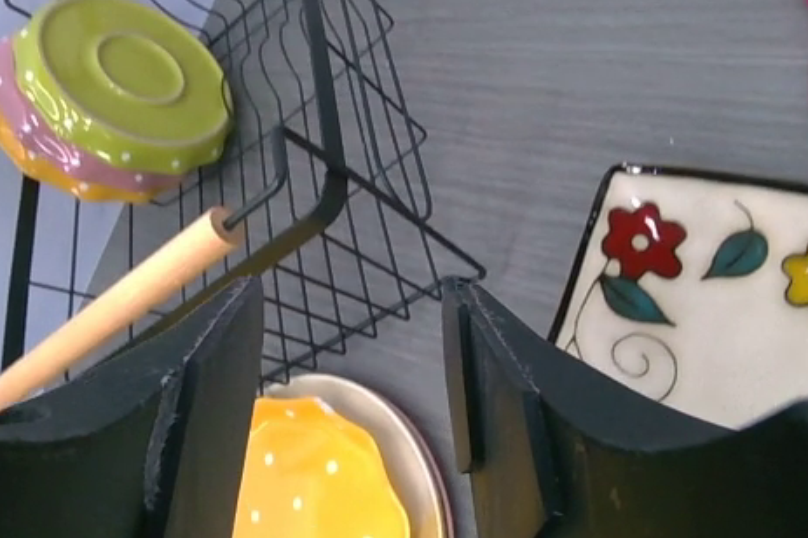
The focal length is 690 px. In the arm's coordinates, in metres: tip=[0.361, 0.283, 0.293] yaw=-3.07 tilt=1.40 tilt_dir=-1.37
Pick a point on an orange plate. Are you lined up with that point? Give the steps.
Orange plate: at (321, 524)
Where the gripper would land if it went straight down: (666, 459)
Offset right in the picture ~ -0.201 m
Offset up in the picture ~ -0.026 m
Picture right, in the arm's axes = (cos(yaw), sin(yaw)) = (cos(-3.07), sin(-3.07)) = (-0.997, -0.072)
Picture up, in the arm's axes = (-sin(yaw), cos(yaw)) = (0.072, -0.997)
Move = offset right * picture right + offset up * picture up = -0.201 * (-0.997, -0.072) + (-0.026) * (0.072, -0.997) = (0.199, 0.040) m
Goal = tip + move = (0.361, 0.283) + (0.199, 0.040) = (0.560, 0.323) m
Distance to move = sqrt(0.199**2 + 0.040**2) = 0.203 m
Lined up (within 0.02 m)? 0.203 >= 0.02, so no
